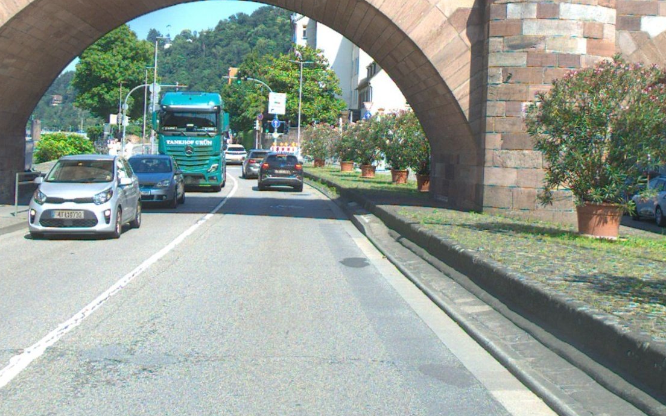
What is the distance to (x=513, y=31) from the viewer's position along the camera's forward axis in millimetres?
19799

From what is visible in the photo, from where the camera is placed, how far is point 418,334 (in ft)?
28.5

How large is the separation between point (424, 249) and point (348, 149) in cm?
3242

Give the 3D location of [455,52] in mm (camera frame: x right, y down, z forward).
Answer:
(2615, -3149, 20737)

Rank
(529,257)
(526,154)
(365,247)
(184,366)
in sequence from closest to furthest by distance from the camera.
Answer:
(184,366) → (529,257) → (365,247) → (526,154)

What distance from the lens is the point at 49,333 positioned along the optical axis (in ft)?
26.9

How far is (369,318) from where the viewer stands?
373 inches

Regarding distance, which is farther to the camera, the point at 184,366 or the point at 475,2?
the point at 475,2

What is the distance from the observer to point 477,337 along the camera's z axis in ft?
28.0

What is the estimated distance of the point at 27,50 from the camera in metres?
23.1

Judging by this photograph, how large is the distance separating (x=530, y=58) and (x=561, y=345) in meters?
12.7

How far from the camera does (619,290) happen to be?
8.74 metres

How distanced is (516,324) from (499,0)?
12.3 m

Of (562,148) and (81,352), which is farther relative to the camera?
(562,148)

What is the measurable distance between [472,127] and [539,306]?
1242 centimetres

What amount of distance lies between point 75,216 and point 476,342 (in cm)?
1070

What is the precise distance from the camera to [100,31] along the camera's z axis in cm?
2650

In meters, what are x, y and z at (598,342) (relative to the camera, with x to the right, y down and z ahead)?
(1.92, 0.92, 7.20)

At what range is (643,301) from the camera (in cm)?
807

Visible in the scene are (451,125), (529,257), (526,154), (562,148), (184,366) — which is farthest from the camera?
(451,125)

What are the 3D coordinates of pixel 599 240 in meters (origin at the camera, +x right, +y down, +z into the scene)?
(4.18, 0.47, 15.53)

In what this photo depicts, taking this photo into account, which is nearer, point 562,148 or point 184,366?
point 184,366

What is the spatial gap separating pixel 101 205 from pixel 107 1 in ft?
26.7
